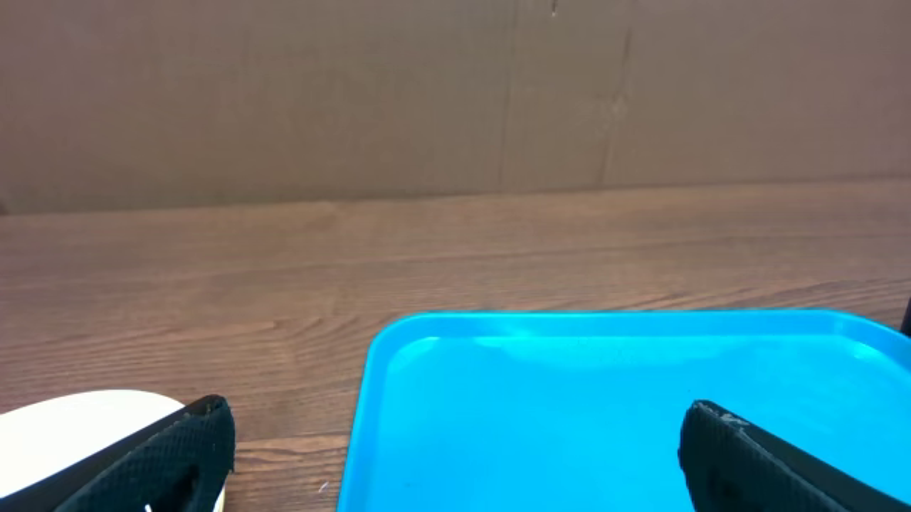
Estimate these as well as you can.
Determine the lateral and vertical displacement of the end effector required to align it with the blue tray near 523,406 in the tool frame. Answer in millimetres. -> 44 millimetres right; 152 millimetres down.
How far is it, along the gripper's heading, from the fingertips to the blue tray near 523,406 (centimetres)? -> 16.2 centimetres.
